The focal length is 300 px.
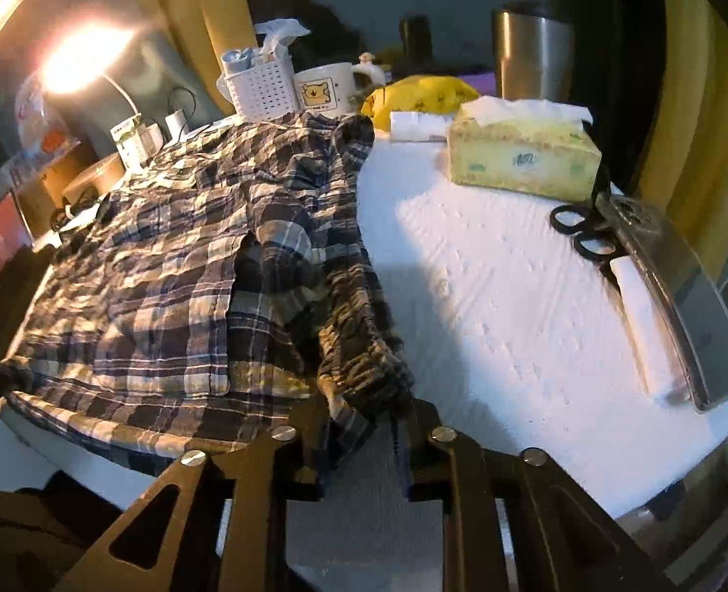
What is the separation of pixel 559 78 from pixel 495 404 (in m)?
0.29

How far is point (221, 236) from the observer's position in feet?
0.61

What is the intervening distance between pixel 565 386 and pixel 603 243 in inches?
4.70

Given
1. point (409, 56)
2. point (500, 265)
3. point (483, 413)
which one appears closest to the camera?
point (483, 413)

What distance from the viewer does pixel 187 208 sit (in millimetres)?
235

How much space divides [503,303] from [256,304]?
0.13 m

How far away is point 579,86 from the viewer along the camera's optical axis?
184 millimetres

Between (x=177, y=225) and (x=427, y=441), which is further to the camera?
(x=177, y=225)

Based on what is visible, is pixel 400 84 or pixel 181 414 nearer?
pixel 181 414

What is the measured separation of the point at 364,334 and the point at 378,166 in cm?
19.1

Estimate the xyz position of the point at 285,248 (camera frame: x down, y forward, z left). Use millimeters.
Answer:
(-23, 142, 38)

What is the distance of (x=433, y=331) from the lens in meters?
0.14

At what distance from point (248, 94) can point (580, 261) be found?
0.48 m

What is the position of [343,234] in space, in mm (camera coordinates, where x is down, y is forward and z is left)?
(-34, 165, 11)

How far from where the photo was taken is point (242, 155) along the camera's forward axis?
0.28 m

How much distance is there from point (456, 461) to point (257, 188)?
20.5 cm

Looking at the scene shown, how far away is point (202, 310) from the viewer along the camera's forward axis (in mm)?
141

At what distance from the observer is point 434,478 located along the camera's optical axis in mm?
65

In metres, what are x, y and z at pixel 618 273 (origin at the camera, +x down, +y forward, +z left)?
(-0.013, 0.127, -0.146)

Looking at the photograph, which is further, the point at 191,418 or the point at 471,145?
the point at 471,145

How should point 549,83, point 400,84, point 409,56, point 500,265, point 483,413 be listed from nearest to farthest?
point 483,413 → point 500,265 → point 549,83 → point 400,84 → point 409,56

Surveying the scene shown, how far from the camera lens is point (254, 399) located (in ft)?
0.40

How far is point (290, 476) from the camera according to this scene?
65mm
